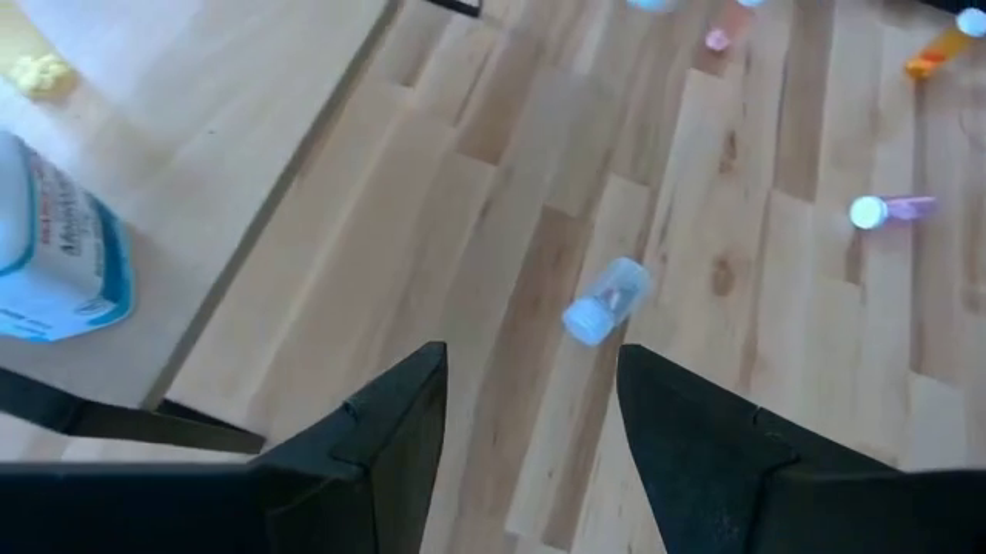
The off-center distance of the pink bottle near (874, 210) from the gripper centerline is 0.30 m to the right.
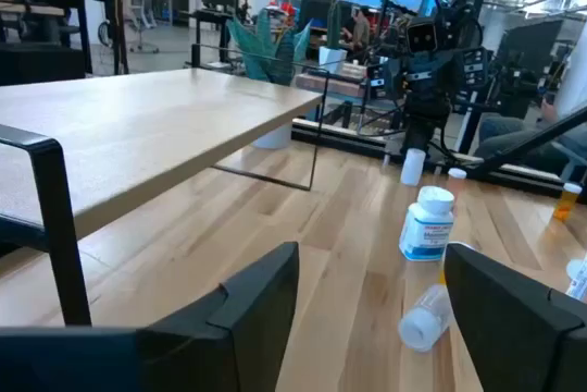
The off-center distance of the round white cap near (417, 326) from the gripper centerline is 0.05 m to the right.
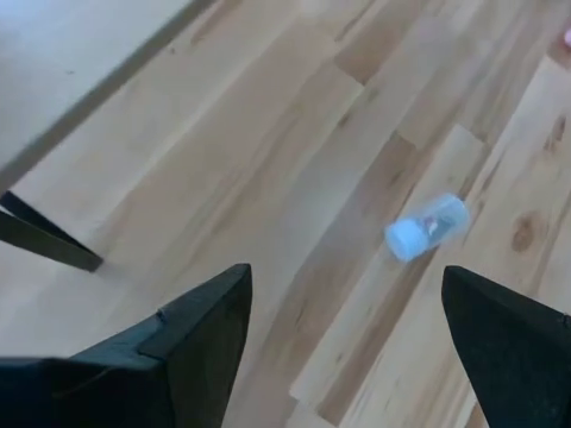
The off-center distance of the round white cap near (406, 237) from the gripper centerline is 0.06 m to the right.
